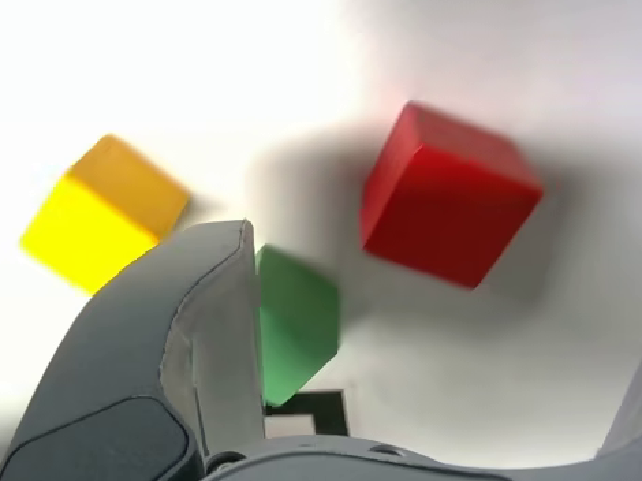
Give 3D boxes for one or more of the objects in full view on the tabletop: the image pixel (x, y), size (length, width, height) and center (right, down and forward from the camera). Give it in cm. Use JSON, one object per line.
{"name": "red cube", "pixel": [444, 197], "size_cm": [4.2, 4.0, 3.9], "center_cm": [3.8, -1.7, 18.6]}
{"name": "yellow cube", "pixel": [114, 205], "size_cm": [3.9, 3.9, 4.0], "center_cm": [-7.9, -1.0, 19.4]}

